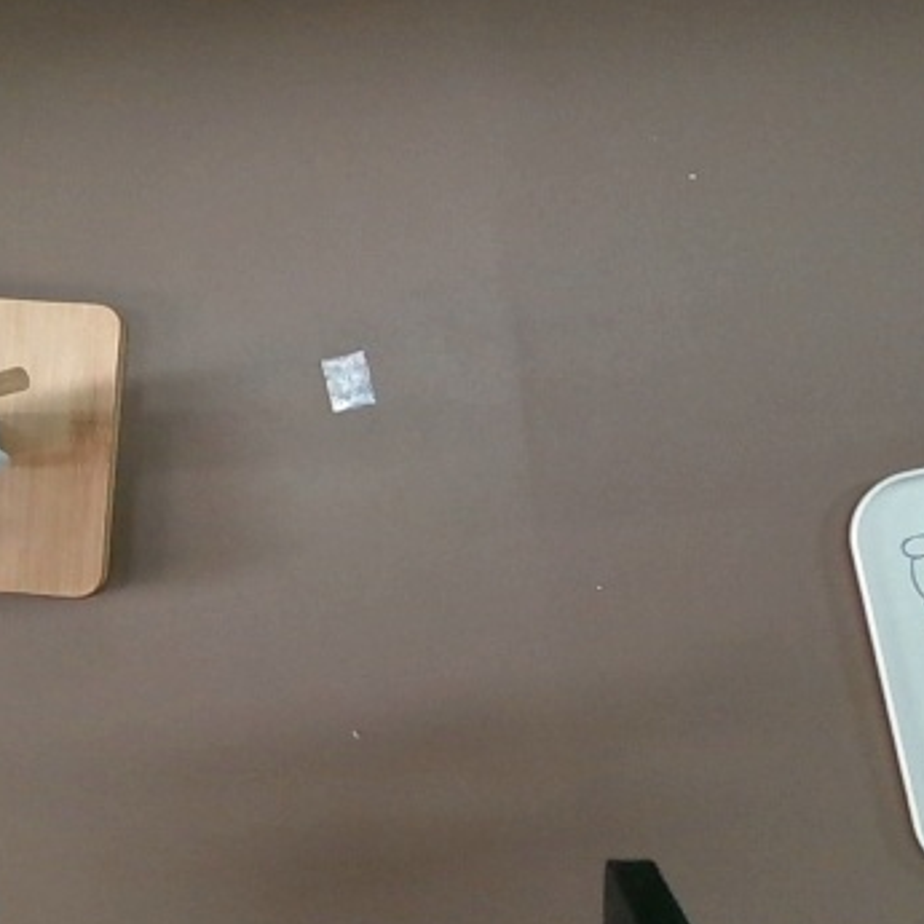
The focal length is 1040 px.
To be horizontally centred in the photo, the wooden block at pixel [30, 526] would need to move right.
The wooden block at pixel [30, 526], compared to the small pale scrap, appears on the left side in the image.
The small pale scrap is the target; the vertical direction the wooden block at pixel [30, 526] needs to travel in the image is up.
